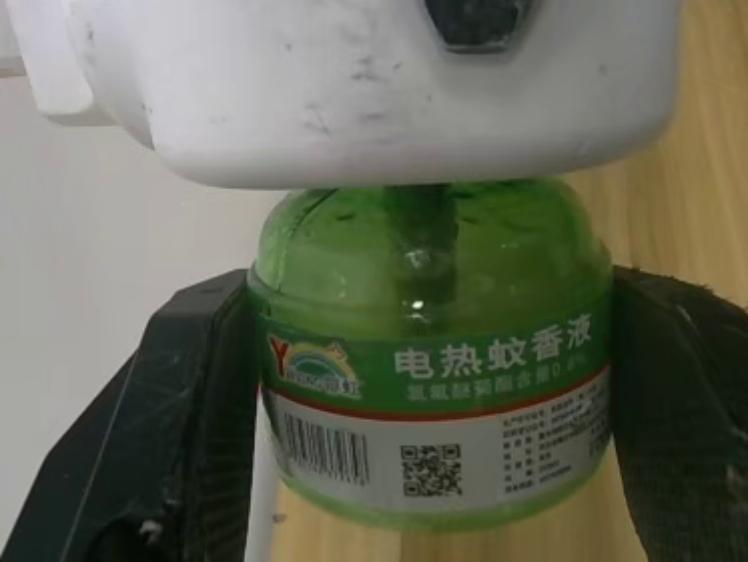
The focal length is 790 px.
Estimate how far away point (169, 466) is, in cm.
6.3
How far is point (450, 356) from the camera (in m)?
0.075
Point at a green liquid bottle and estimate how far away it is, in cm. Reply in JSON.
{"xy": [432, 374], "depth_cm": 7.6}
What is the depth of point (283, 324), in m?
0.081
